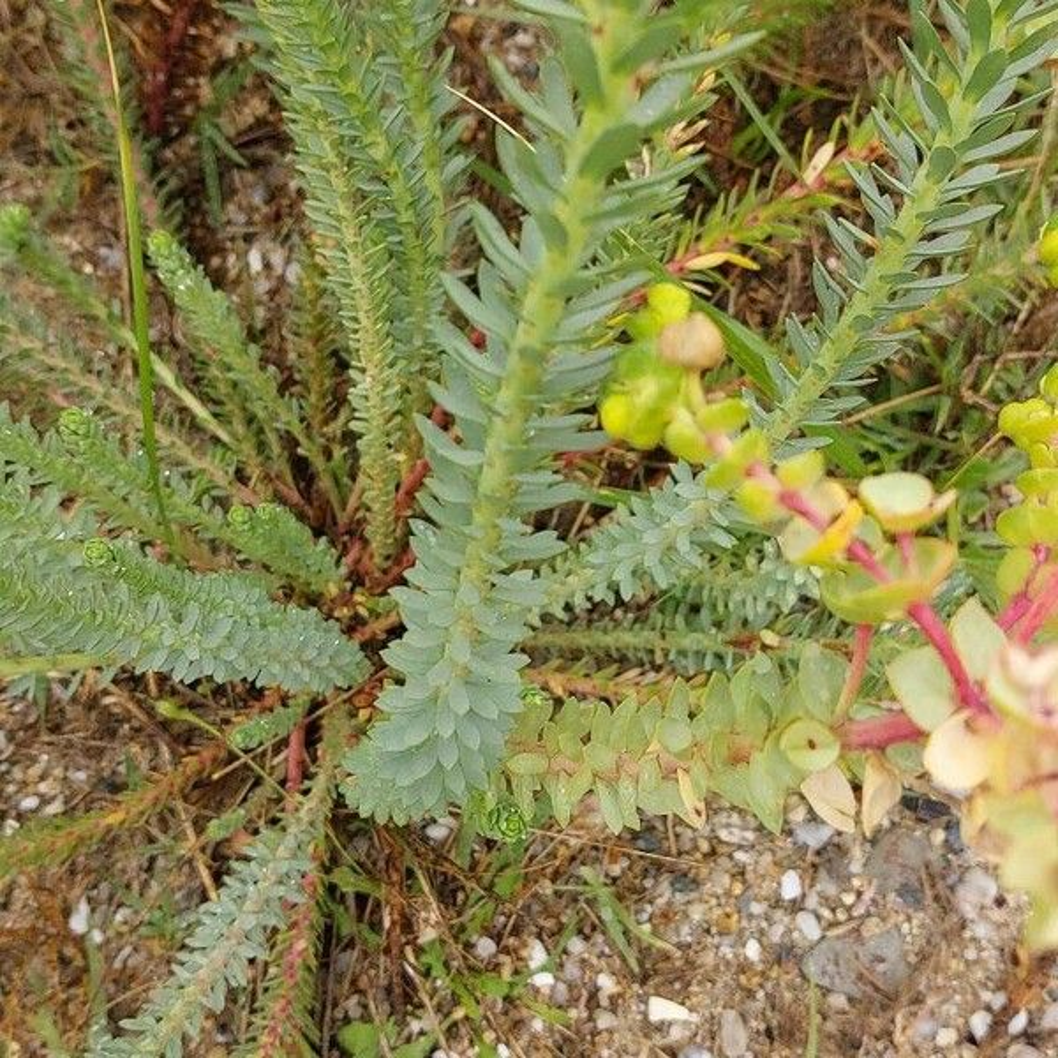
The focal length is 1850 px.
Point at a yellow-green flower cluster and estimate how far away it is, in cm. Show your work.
Position in the image: (669, 379)
Opposite edges: (665, 283), (672, 454)
Size in the image = sqrt((672 - 665)^2 + (454 - 283)^2) = 171 px
Physical size: about 1.6 cm
Depth = focal length * physical size / size in the image = 1850 * 1.6 / 171 = 17.3 cm
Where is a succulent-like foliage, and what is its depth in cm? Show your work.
Position in the image: (681, 745)
Opposite edges: (501, 780), (833, 716)
Size in the image = sqrt((833 - 501)^2 + (780 - 716)^2) = 338 px
Physical size: about 4.1 cm
Depth = focal length * physical size / size in the image = 1850 * 4.1 / 338 = 22.4 cm
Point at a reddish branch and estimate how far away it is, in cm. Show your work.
Position in the image: (880, 575)
Opposite edges: (718, 438), (990, 709)
Size in the image = sqrt((990 - 718)^2 + (709 - 438)^2) = 384 px
Physical size: about 3.7 cm
Depth = focal length * physical size / size in the image = 1850 * 3.7 / 384 = 17.8 cm
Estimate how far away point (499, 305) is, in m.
0.178
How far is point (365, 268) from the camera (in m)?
0.284
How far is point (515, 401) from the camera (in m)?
0.178
